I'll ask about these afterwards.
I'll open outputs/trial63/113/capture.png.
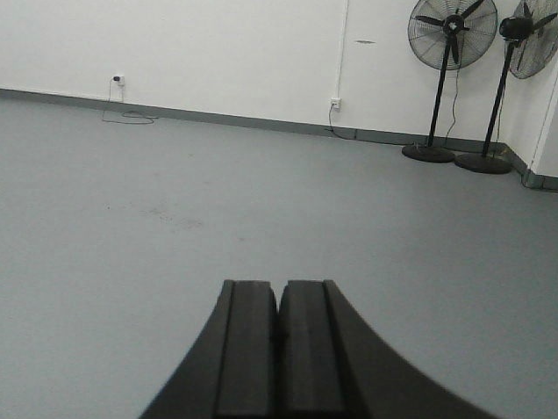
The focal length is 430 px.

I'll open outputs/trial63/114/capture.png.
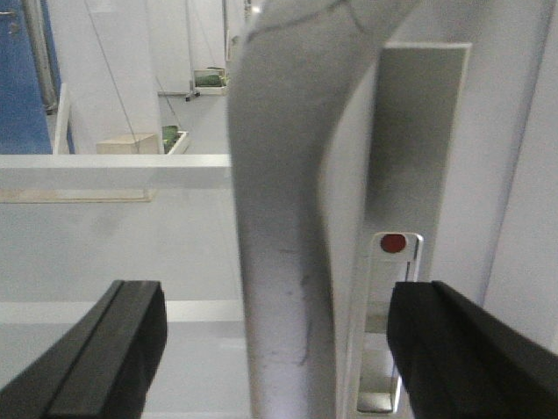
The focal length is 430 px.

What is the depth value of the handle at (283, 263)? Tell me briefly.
Roughly 7 cm.
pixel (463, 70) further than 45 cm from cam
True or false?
False
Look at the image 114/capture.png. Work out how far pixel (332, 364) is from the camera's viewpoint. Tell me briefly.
8 cm, roughly.
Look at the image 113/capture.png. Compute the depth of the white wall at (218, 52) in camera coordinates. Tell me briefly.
379 cm from the camera.
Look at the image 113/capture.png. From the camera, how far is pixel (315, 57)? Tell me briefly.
363 cm or so.
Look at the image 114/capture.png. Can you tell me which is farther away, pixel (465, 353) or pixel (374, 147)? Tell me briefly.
Farther: pixel (374, 147)
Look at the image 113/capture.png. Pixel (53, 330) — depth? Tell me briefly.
Somewhere near 141 cm.
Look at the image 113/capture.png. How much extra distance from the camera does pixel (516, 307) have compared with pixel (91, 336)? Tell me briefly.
27 cm farther.
